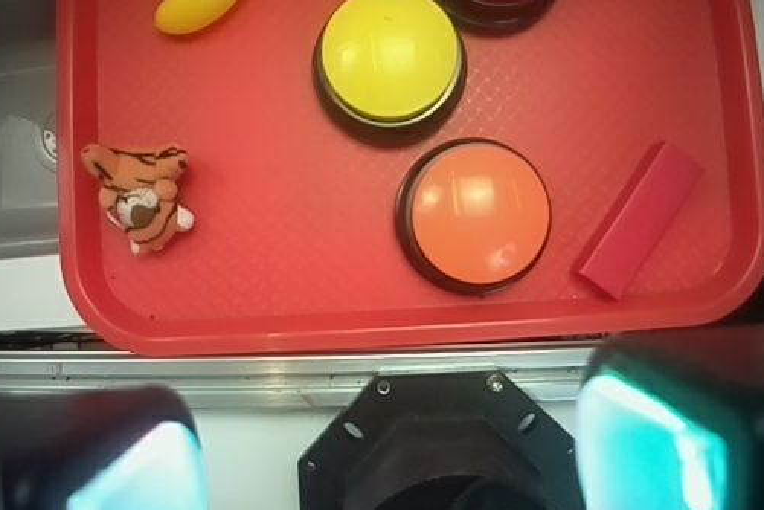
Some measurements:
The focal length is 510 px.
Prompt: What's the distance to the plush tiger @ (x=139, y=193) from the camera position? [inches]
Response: It's about 10.9 in away.

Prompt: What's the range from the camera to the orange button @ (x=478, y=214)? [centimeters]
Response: 26.9 cm, roughly.

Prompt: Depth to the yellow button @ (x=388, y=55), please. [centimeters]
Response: That's 27.1 cm.

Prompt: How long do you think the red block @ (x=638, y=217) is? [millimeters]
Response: 97 mm or so.

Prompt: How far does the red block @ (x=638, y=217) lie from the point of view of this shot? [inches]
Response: It's 11.6 in away.

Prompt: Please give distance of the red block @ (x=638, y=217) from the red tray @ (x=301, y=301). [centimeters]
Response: Best guess: 20.6 cm.

